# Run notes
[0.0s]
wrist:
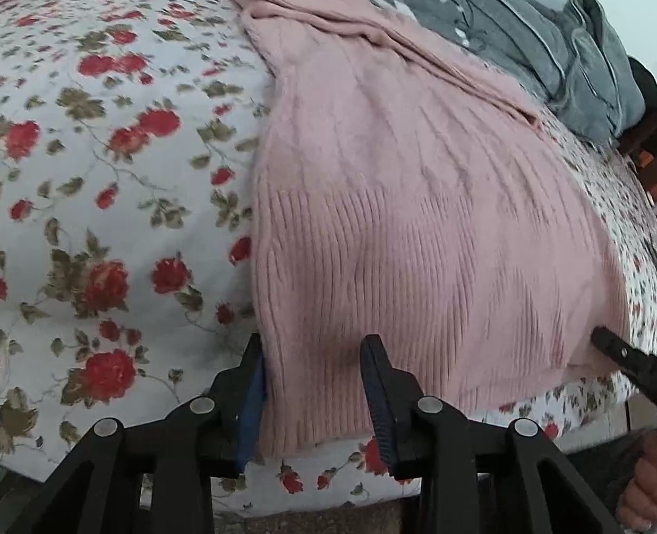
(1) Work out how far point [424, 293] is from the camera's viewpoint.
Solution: about 13.8 centimetres
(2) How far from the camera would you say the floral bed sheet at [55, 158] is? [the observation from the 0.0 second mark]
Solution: about 9.3 centimetres
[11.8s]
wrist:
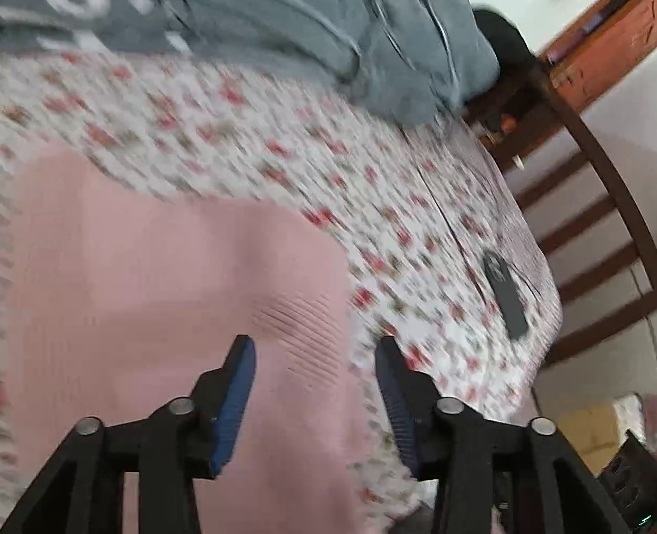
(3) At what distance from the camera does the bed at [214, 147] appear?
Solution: about 30.2 centimetres
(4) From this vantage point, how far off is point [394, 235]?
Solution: about 38.1 centimetres
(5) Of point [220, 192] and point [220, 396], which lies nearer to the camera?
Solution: point [220, 396]
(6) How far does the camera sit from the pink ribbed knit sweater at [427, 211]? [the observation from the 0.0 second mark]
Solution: about 14.8 centimetres
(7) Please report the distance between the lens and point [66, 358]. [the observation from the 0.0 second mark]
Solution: about 9.3 centimetres
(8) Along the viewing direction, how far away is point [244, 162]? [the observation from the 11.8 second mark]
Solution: about 31.2 centimetres
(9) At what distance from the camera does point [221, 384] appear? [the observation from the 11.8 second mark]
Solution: about 8.6 centimetres
